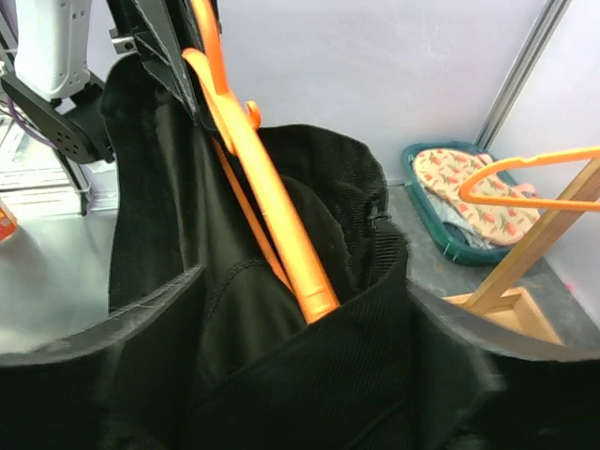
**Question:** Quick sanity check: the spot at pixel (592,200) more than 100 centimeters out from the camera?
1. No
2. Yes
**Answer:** 1.

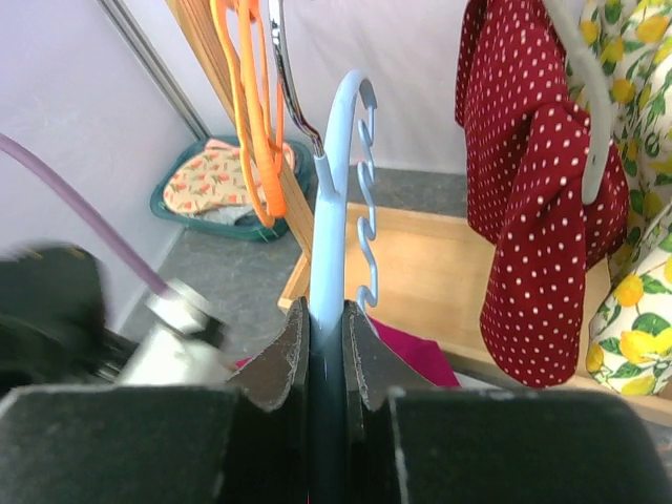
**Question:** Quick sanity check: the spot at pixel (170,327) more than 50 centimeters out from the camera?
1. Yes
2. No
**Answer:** 2.

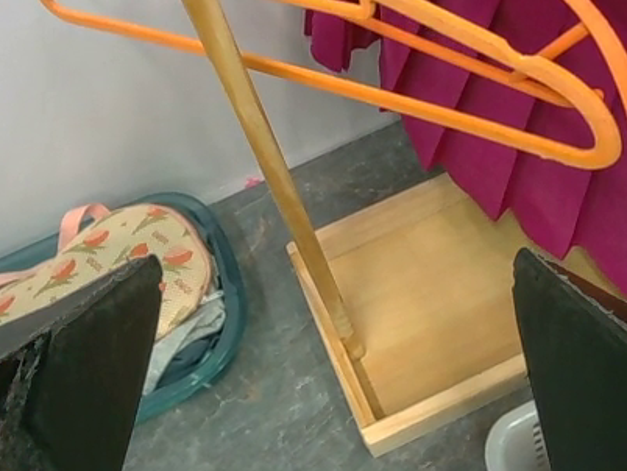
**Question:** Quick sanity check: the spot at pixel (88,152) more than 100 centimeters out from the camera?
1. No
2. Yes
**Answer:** 1.

